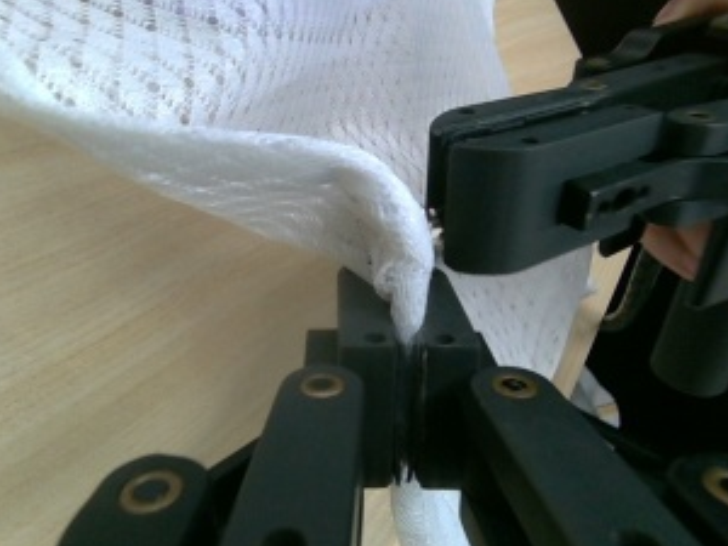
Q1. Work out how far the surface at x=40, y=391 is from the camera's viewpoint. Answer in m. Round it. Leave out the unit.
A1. 0.11

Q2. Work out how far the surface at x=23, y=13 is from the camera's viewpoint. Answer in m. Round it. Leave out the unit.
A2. 0.10

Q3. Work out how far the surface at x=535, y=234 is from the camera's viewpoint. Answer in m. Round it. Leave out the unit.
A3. 0.09

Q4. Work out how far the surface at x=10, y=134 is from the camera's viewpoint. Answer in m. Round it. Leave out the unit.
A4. 0.12

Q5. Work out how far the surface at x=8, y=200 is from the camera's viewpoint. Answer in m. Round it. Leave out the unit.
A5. 0.12

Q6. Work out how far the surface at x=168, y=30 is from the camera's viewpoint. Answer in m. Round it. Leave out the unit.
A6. 0.14

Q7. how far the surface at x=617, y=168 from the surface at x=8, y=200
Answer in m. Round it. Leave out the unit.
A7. 0.13

